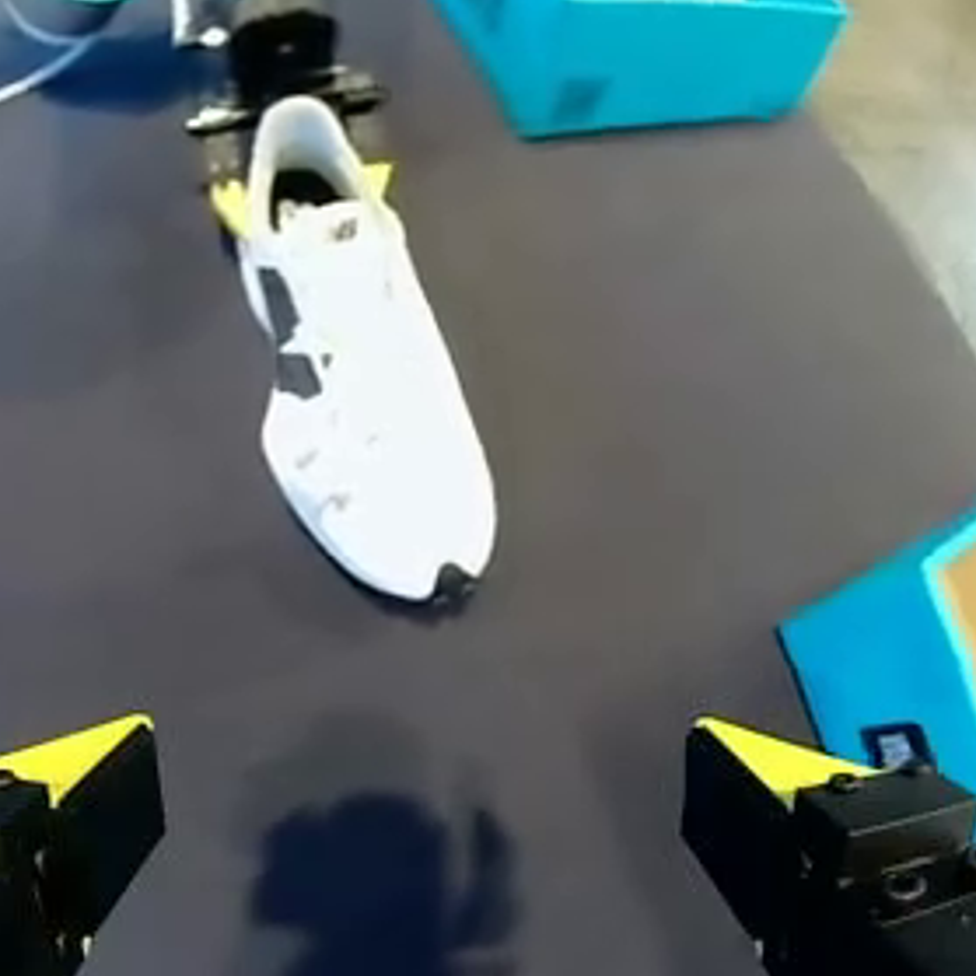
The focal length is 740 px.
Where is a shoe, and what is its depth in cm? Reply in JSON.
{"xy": [372, 446], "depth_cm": 35.8}
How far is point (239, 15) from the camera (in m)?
0.375
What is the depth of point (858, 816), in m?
0.072
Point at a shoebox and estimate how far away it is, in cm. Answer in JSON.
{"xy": [582, 61], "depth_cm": 47.5}
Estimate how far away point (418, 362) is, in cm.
37.1
